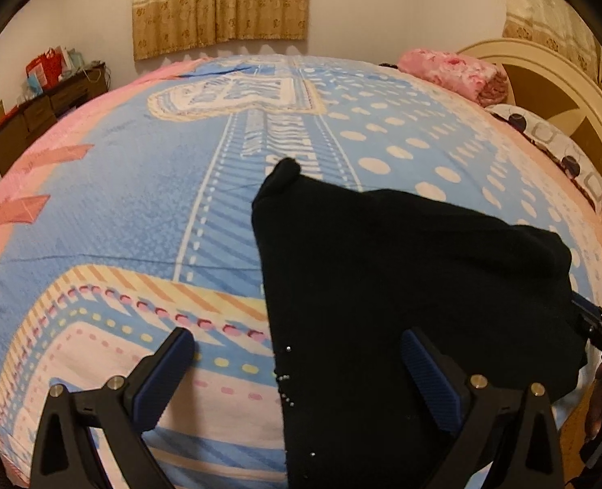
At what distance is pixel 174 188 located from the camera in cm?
18.5

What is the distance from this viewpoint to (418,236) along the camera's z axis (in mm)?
125

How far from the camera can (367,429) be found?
0.07 metres

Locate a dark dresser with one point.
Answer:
(35, 115)

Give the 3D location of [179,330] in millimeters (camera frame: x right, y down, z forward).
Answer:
(-55, 38, 97)

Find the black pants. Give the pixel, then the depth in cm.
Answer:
(387,289), 11.1 cm

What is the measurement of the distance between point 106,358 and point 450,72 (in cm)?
141.3

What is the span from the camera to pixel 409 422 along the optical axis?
7.2cm

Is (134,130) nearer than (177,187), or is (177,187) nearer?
(177,187)

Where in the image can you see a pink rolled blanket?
[454, 71]

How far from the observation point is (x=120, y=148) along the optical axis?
0.24m

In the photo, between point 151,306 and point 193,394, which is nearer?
point 193,394

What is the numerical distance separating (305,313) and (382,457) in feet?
0.23

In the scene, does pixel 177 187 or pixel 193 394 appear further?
pixel 177 187

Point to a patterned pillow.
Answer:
[558, 150]

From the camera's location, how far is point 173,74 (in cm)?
59.9

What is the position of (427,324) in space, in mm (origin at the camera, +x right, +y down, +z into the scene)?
(61, 37, 104)

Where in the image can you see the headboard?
[562, 86]

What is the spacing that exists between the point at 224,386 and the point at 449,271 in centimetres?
13.0

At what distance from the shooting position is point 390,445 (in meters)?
0.07

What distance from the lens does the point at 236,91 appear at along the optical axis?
391mm

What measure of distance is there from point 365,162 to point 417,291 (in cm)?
15.6
